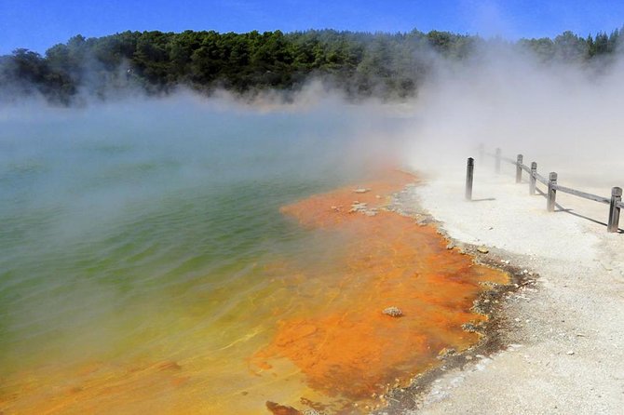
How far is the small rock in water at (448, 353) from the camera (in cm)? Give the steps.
Opposite edges: (436, 357), (456, 350)
True size ≈ 18.2 cm
Apparent size = √((456 − 436)² + (357 − 350)²) = 21 px
Focal length ≈ 520 px
Distance from the camera = focal length × true size ÷ apparent size = 520 × 18.2 ÷ 21 = 450.7 cm
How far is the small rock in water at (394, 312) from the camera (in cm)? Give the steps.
Opposite edges: (382, 311), (402, 313)
True size ≈ 21.8 cm
Apparent size = √((402 − 382)² + (313 − 311)²) = 20 px
Distance from the camera = focal length × true size ÷ apparent size = 520 × 21.8 ÷ 20 = 566.8 cm
